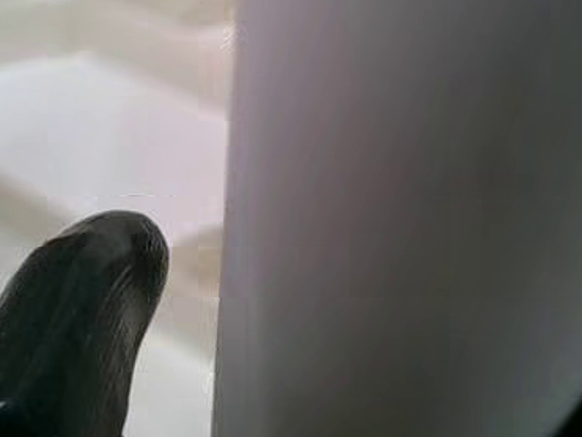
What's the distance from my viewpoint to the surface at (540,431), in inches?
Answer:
About 2.5 inches
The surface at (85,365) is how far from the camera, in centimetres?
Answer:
About 6.5 centimetres
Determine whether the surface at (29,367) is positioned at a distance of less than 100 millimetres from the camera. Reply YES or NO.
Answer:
YES
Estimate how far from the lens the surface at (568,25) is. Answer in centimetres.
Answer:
About 4.2 centimetres
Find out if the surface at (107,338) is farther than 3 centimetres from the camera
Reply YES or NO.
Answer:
YES
